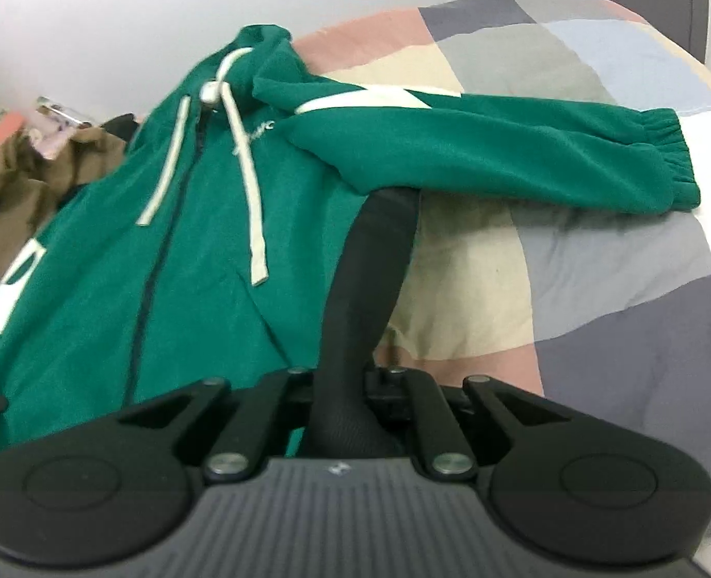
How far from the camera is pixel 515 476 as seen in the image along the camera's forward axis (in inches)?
2.11

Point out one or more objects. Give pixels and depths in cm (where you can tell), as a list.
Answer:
- brown garment (15, 184): 49.0 cm
- dark fabric strip (371, 278)
- green zip hoodie (180, 262)
- patchwork bedspread (593, 278)

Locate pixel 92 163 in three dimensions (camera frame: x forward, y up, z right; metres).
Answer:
(0.591, 0.235, -0.509)

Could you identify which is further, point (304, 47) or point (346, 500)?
point (304, 47)

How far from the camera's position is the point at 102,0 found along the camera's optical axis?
1029mm

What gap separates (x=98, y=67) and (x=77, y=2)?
372 mm

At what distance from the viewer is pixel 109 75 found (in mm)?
1345

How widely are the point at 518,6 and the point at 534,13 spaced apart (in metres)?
0.031

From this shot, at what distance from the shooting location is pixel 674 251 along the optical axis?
0.211m

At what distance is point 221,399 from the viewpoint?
0.085 metres

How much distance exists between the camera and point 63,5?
3.195 feet

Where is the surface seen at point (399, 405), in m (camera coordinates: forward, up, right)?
(0.092, -0.029, 0.011)

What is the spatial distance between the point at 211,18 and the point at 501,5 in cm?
133.0

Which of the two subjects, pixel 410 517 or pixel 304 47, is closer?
pixel 410 517

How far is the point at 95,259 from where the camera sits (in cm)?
37.2

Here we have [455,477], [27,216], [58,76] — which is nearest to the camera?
[455,477]

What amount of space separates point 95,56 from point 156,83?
14.27 inches

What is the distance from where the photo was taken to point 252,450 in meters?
0.062
